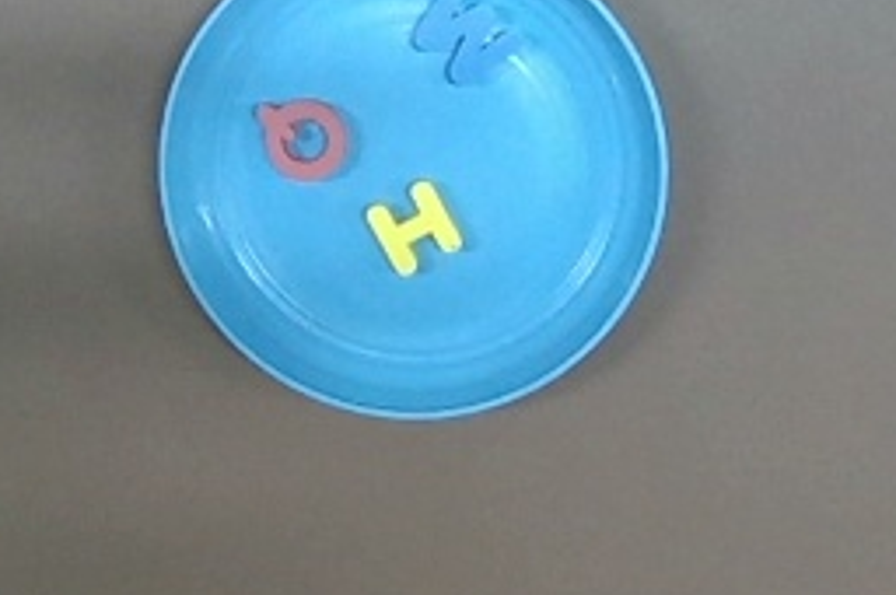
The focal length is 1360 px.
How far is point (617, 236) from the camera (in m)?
0.540
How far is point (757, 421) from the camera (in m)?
0.568
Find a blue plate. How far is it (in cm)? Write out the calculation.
Location: (414, 141)
Endpoints: (159, 169), (666, 169)
Size in the image = 666 - 159 = 507 px
True size: about 19.8 cm
Distance = focal length * true size / size in the image = 1360 * 19.8 / 507 = 53.1 cm
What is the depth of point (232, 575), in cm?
57.8
